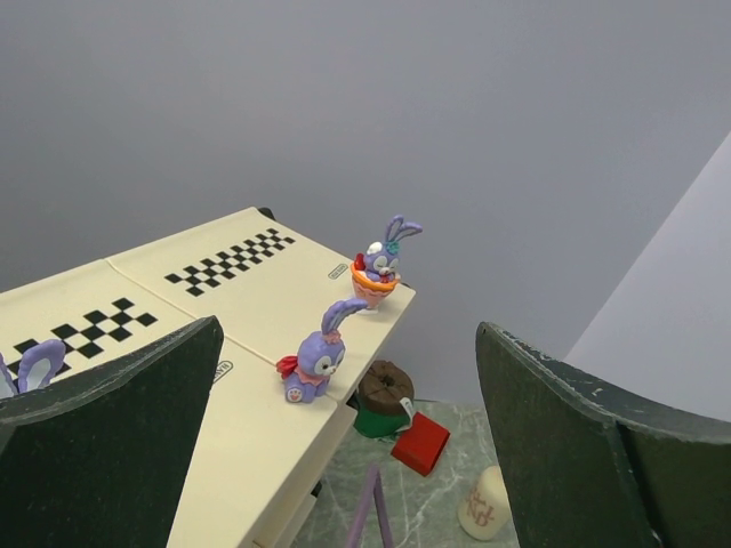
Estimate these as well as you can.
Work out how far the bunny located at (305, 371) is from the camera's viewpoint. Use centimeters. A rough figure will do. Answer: 31
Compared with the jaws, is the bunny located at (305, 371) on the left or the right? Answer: left
